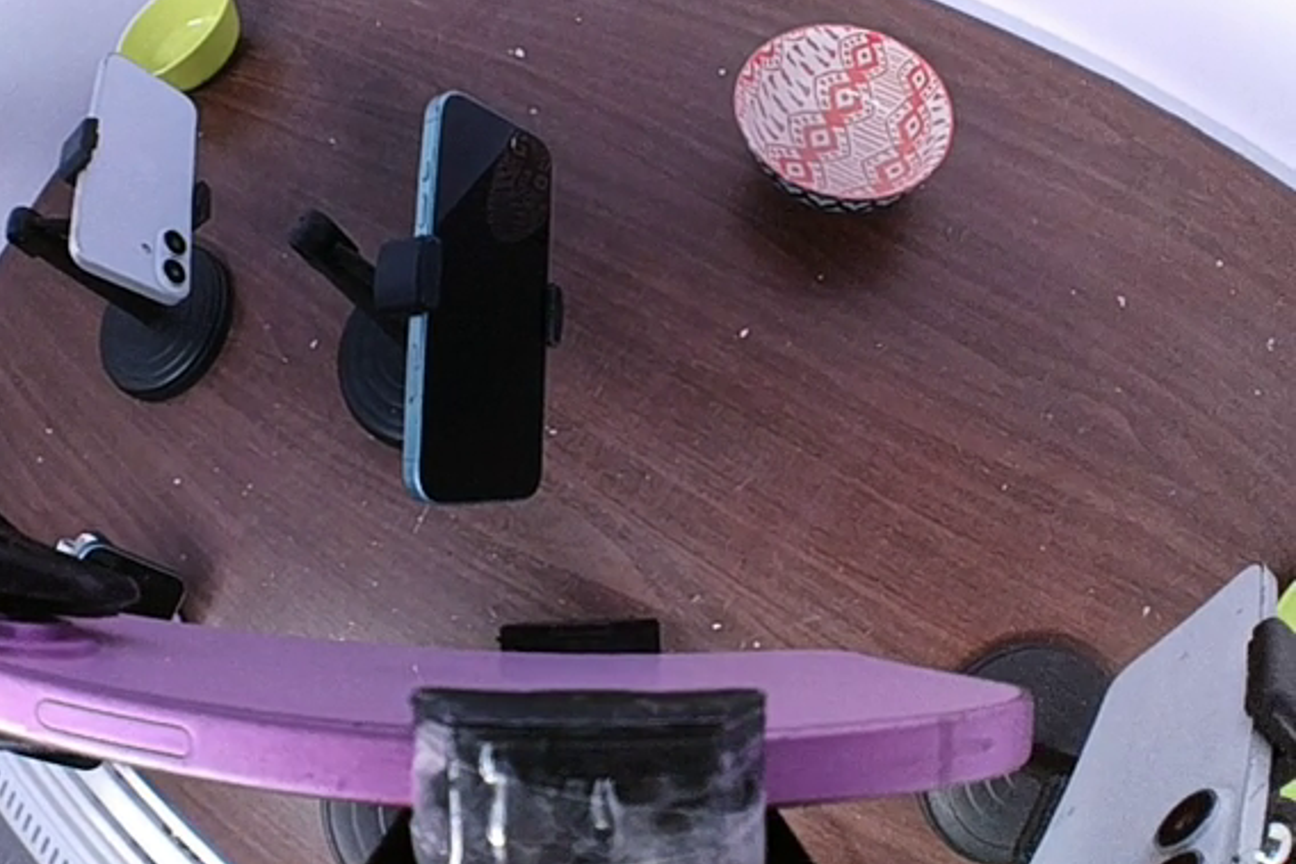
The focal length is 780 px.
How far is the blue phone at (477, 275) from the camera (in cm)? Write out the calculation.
Real size ≈ 14.5 cm
Edge pixels: (471, 501), (483, 107)
Apparent size = √((483 − 471)² + (501 − 107)²) = 394 px
Depth = focal length × real size ÷ apparent size = 780 × 14.5 ÷ 394 = 28.7 cm
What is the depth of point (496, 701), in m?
0.05
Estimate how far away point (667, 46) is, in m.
0.48
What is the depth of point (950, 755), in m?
0.06
